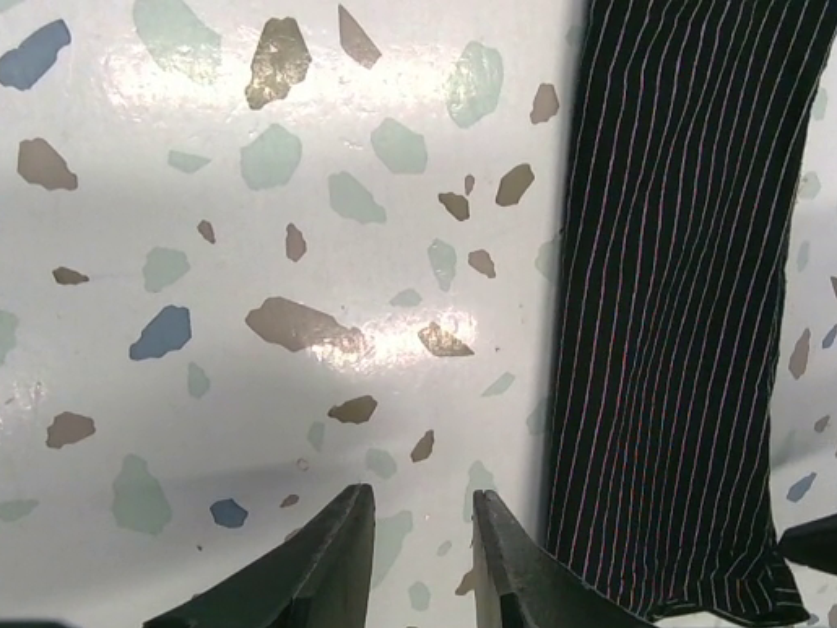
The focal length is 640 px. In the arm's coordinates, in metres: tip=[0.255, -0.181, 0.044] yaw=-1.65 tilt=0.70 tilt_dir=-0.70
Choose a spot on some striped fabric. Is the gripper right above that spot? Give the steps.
Striped fabric: pixel (694, 88)
Going straight down, the gripper lands at: (371, 451)
Offset right in the picture ≈ 0.101 m
Offset up in the picture ≈ 0.101 m
Picture right, in the arm's axes = (cos(yaw), sin(yaw)) = (cos(-1.65), sin(-1.65)) = (-0.079, -0.997)
Picture up, in the arm's axes = (-sin(yaw), cos(yaw)) = (0.997, -0.079)
Move = offset right × picture right + offset up × picture up = 0.101 × (-0.079, -0.997) + 0.101 × (0.997, -0.079) = (0.093, -0.109) m
New position = tip + move = (0.255, -0.181) + (0.093, -0.109) = (0.348, -0.290) m
Distance to move = √(0.093² + (-0.109)²) = 0.143 m
Lined up (within 0.02 m)? 0.143 ≥ 0.02, so no
